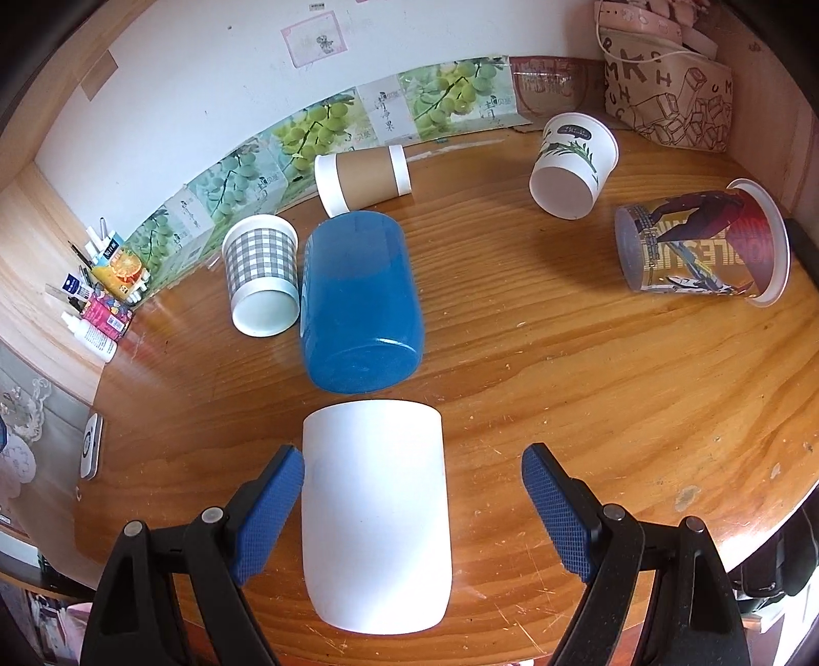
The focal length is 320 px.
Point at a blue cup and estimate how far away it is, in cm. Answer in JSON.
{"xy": [359, 303], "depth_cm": 15.3}
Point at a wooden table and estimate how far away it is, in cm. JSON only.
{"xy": [589, 369], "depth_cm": 15.5}
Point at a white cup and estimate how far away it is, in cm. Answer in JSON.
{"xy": [376, 518], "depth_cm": 10.4}
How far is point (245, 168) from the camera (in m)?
0.364
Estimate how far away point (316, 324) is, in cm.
15.5
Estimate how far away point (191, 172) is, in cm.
33.6
